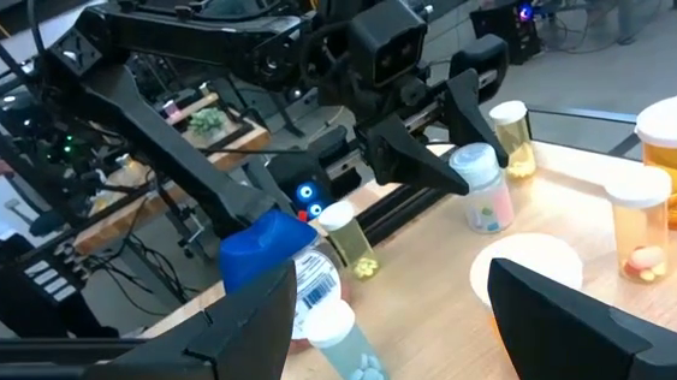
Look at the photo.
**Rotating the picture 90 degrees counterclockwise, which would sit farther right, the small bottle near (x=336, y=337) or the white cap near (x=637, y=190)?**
The small bottle

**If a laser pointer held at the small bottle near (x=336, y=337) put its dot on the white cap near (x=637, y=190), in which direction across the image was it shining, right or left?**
Right

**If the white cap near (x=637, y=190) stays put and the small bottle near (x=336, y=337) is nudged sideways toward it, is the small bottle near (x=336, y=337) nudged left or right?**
Right

